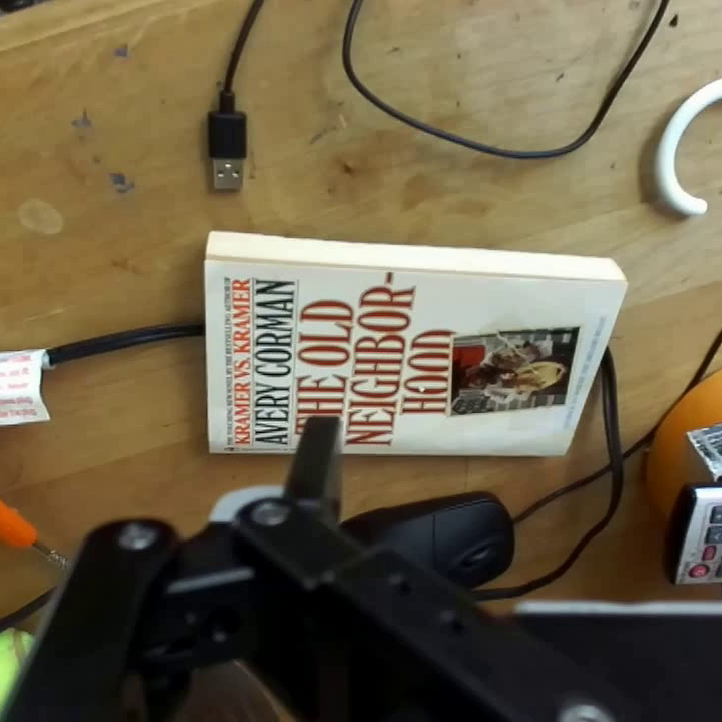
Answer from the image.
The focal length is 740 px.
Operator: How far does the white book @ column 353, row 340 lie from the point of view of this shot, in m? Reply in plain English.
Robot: The range from the camera to the white book @ column 353, row 340 is 0.317 meters.
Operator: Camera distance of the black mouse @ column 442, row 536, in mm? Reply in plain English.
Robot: The black mouse @ column 442, row 536 is at a depth of 380 millimeters.
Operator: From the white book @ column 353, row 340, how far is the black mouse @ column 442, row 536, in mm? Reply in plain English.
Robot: The 3D distance between the white book @ column 353, row 340 and the black mouse @ column 442, row 536 comes to 125 millimeters.
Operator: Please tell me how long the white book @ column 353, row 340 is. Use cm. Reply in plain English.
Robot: Judging from the image, the white book @ column 353, row 340 is about 17.8 centimeters long.
